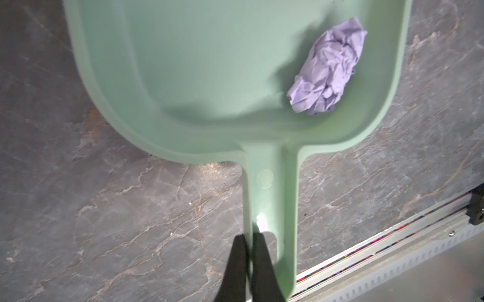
To give the pale lavender wad more sideways clearance from the mint-green plastic dustpan, which way should the pale lavender wad be slid in the image, right or left?
A. right
B. left
A.

Suppose I rotate this shot 90° counterclockwise to make it portrait. Will the mint-green plastic dustpan sit higher or lower in the frame than the pale lavender wad?
A. higher
B. lower
B.

